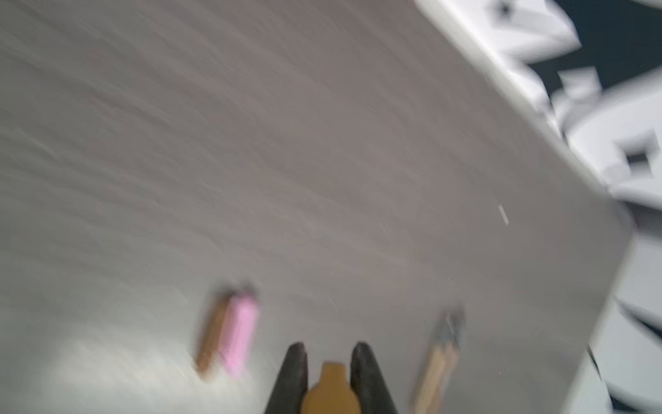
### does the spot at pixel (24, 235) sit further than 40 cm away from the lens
no

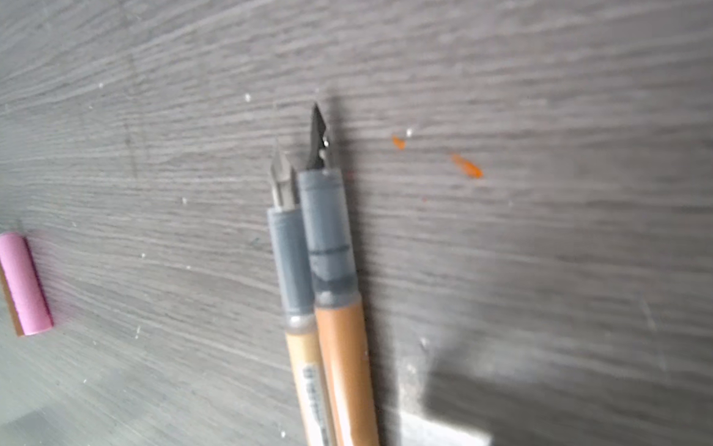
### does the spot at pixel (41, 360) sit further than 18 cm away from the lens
yes

